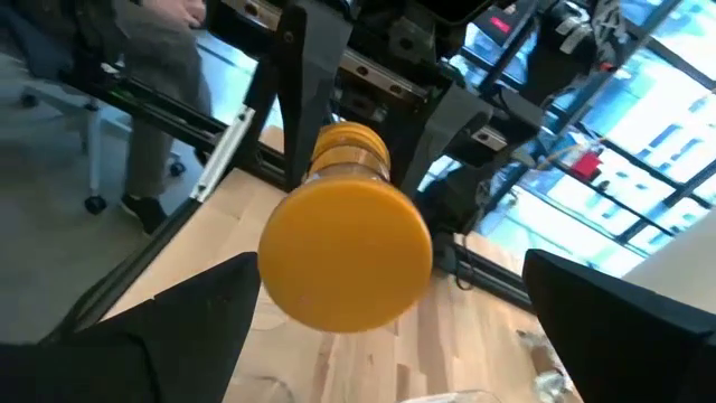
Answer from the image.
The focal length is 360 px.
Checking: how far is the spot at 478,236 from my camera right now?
32.1 in
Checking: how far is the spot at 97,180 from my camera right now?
55.5 in
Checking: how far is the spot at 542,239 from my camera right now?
133.5 in
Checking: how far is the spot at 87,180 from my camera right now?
56.3 in
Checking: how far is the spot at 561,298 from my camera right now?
3.5 in
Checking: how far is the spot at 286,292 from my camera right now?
3.5 in
